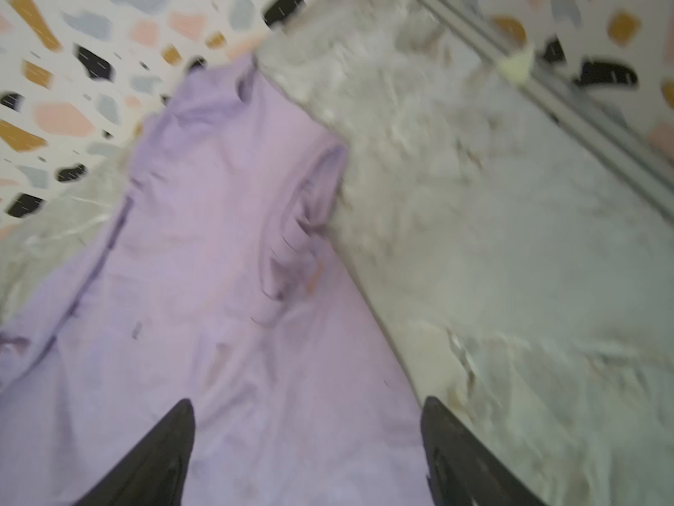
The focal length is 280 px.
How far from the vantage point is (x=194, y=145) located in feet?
1.12

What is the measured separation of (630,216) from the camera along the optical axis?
0.20 m

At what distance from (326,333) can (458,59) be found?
26.3cm

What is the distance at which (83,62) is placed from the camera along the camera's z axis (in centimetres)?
31.8

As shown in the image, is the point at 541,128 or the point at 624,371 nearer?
the point at 624,371

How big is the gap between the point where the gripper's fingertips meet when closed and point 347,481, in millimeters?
138

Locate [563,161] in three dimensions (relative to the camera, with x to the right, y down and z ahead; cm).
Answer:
(16.2, -6.2, 22.4)

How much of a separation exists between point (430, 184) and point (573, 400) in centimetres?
15.9

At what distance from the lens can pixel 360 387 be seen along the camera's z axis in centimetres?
20.9

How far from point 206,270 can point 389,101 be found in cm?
23.9

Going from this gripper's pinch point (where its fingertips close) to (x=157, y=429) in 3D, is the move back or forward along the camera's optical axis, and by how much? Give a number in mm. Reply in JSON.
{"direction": "back", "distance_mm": 21}

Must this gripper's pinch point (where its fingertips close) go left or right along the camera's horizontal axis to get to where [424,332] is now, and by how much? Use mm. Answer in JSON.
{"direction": "right", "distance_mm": 72}

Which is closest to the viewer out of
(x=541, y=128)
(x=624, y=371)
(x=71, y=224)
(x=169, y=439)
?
(x=169, y=439)

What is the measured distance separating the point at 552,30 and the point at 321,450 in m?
0.39

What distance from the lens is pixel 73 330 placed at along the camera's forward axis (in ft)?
0.99

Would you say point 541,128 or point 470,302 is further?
point 541,128

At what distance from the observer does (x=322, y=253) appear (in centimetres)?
25.0

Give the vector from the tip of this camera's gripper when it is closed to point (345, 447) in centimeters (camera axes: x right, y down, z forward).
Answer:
(1.6, 7.7, 10.6)

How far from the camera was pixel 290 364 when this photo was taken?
227 mm

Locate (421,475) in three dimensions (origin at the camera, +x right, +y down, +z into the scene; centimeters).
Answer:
(5.1, 13.1, 18.6)

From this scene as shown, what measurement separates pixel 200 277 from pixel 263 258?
0.07 m

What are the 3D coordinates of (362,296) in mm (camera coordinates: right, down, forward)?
(19, 33, 229)

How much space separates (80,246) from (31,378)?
0.505 feet

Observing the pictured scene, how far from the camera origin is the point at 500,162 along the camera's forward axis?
9.25 inches

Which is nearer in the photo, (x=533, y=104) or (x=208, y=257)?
(x=533, y=104)

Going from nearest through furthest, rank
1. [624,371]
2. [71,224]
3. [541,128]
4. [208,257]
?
1. [624,371]
2. [541,128]
3. [208,257]
4. [71,224]

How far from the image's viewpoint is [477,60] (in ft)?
0.88
